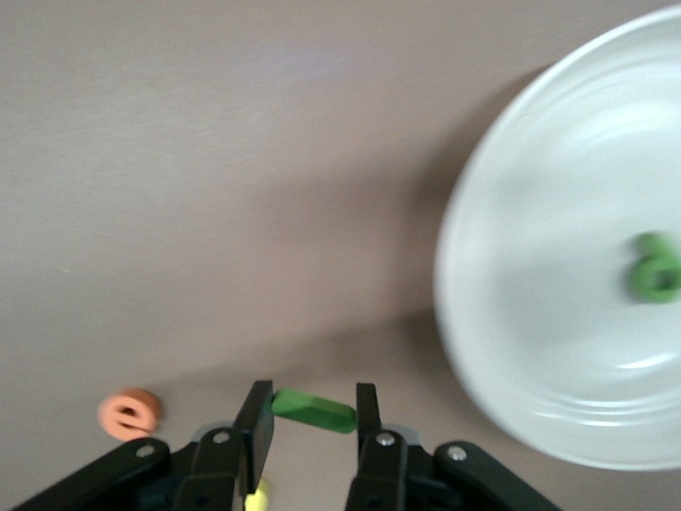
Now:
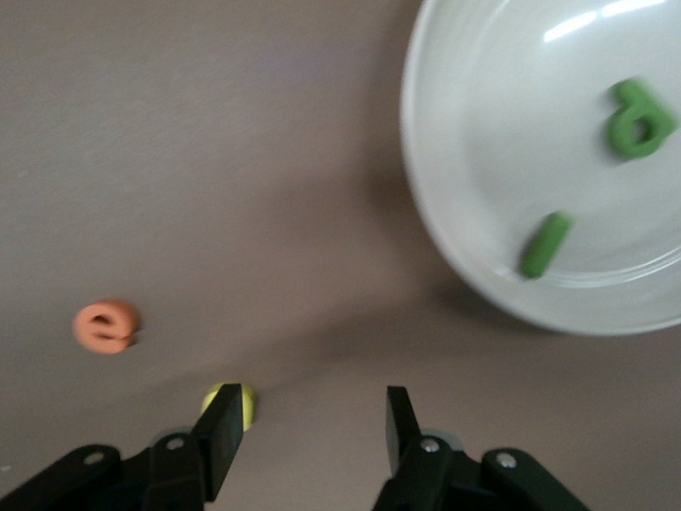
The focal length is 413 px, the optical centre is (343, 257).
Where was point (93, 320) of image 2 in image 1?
[119, 411]
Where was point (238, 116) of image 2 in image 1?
[277, 233]
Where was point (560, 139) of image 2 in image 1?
[583, 278]
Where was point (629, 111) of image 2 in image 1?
[656, 262]
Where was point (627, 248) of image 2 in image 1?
[638, 380]
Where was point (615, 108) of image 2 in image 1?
[639, 254]
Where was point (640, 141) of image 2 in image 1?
[659, 287]
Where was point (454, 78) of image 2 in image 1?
[489, 218]
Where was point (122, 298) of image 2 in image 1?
[148, 388]
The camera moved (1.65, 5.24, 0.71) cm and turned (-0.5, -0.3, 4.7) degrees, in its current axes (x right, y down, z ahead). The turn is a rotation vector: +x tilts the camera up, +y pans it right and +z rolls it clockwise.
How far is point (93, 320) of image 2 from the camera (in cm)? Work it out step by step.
In image 1: (119, 411)
Lens distortion: small
With the camera's turn undone = (119, 411) rotated by (0.5, 0.3, -4.7) degrees = (136, 424)
Shift in y = 424 - 320 = 104 px
Pixels from centre = 424 - 257 = 167 px
Depth = (focal length · move down - pixels from centre · move ahead) / shift = (413 · 5.24 - 167 · 0.71) / 104 = (2164.12 - 118.57) / 104 = 2045.55 / 104 = 19.7 cm
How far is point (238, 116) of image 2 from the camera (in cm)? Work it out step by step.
In image 1: (277, 233)
Lens distortion: small
With the camera's turn undone = (277, 233) rotated by (0.5, 0.3, -4.7) degrees = (277, 235)
Shift in y = 235 - 116 = 119 px
Pixels from centre = 235 - 257 = -22 px
Depth = (focal length · move down - pixels from centre · move ahead) / shift = (413 · 5.24 - (-22) · 0.71) / 119 = (2164.12 - (-15.62)) / 119 = 2179.74 / 119 = 18.3 cm
